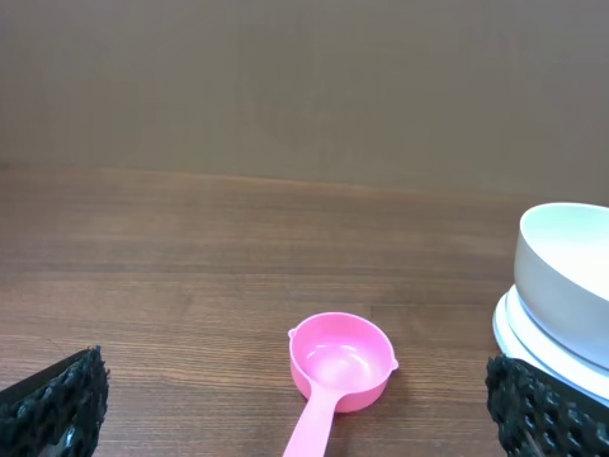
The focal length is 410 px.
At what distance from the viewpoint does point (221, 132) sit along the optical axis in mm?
592

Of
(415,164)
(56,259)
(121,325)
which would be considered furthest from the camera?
(415,164)

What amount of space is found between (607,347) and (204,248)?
14.10 inches

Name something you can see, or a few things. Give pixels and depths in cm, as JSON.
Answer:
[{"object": "plain brown wall", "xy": [281, 76], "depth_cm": 55.4}]

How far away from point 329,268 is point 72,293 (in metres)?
0.241

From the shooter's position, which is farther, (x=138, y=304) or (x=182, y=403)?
(x=138, y=304)

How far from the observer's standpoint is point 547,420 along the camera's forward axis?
7.7 centimetres

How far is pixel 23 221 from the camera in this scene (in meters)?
0.463

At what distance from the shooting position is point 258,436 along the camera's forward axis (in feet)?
0.858

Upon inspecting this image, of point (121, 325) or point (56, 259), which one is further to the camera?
point (56, 259)

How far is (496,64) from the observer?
0.548 meters

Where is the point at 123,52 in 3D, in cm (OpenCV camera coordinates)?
(-23.6, -23.0, 53.7)

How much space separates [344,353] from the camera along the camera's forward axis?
1.049ft

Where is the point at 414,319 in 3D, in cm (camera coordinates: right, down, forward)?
(9.9, 8.2, 37.1)

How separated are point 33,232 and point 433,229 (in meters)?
0.465

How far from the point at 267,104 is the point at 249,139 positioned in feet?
0.186

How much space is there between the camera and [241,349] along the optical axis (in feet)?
1.060

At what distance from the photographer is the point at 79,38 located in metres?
0.527
